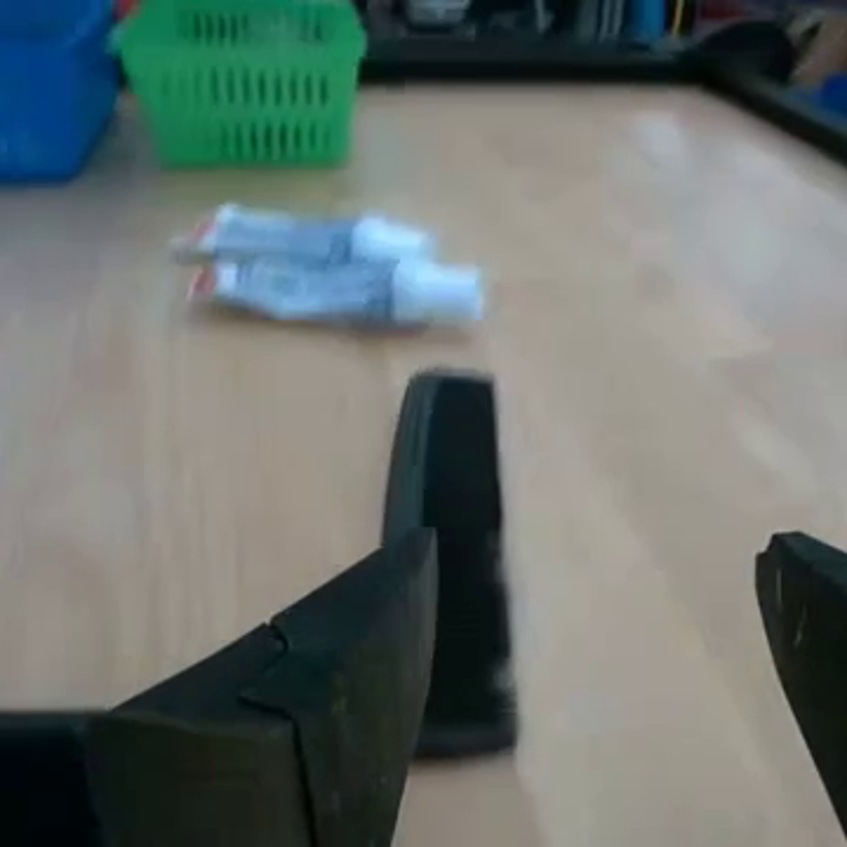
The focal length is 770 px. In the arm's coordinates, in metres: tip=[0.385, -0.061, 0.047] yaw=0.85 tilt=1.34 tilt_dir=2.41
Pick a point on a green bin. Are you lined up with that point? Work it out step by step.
Green bin: at (243, 67)
Where the gripper would land if it went straight down: (564, 786)
Offset right in the picture ≈ -0.143 m
Offset up in the picture ≈ 0.305 m
Picture right, in the arm's axes = (cos(yaw), sin(yaw)) = (cos(0.85), sin(0.85)) = (0.660, 0.751)
Picture up, in the arm's axes = (-sin(yaw), cos(yaw)) = (-0.751, 0.660)
Move = offset right × picture right + offset up × picture up = -0.143 × (0.660, 0.751) + 0.305 × (-0.751, 0.660) = (-0.323, 0.094) m
Goal = tip + move = (0.385, -0.061) + (-0.323, 0.094) = (0.062, 0.033) m
Length of the move = √((-0.323)² + 0.094²) = 0.336 m
Lined up (within 0.02 m)? 0.336 ≥ 0.02, so no
